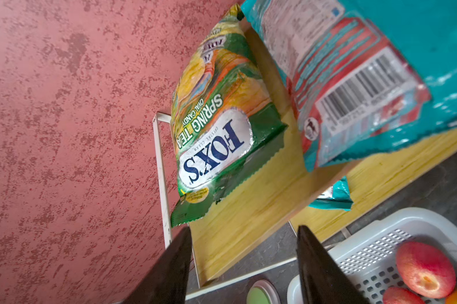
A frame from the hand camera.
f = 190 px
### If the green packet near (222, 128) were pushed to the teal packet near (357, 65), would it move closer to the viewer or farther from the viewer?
Closer

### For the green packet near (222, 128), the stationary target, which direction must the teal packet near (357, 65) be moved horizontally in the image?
Left

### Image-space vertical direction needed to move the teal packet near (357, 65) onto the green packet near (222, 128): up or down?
Down

